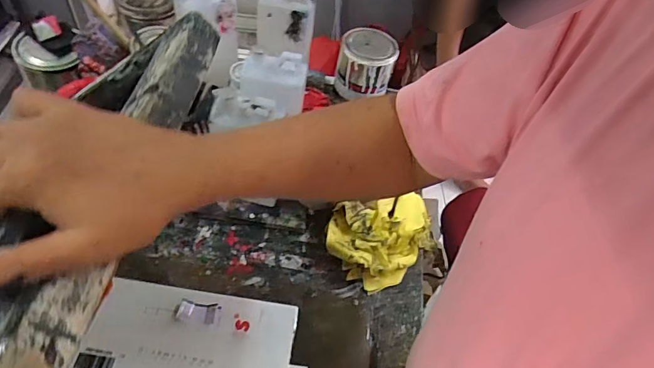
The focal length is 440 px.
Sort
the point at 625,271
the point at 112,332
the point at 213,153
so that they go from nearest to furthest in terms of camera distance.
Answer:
the point at 625,271 < the point at 213,153 < the point at 112,332

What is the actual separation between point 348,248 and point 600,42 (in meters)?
0.480

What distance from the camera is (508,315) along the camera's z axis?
0.288 meters

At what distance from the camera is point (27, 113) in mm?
287

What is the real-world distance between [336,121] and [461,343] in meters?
0.202

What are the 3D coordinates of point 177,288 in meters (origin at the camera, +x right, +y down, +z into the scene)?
(-0.220, 0.155, 0.654)

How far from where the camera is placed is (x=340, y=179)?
377 mm

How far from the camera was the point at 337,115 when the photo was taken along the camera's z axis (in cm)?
38.6

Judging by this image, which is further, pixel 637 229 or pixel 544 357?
pixel 544 357

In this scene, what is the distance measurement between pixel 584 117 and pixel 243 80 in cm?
49.1

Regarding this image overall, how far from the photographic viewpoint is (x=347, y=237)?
70.9 centimetres

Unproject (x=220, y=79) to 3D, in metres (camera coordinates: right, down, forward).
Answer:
(-0.192, -0.190, 0.803)

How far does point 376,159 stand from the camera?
38.8 cm

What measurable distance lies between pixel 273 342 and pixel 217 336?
7.8cm

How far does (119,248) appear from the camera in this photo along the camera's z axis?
26.9 cm

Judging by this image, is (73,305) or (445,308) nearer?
(73,305)

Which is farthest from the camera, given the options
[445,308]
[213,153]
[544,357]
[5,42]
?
[5,42]

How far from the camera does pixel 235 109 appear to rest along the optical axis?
0.600 m

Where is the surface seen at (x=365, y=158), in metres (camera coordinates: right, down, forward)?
(0.033, -0.022, 0.382)

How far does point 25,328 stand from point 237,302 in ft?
1.410

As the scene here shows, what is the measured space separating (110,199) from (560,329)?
271 mm

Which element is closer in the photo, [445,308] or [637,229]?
[637,229]

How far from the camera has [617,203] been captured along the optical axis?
0.787ft
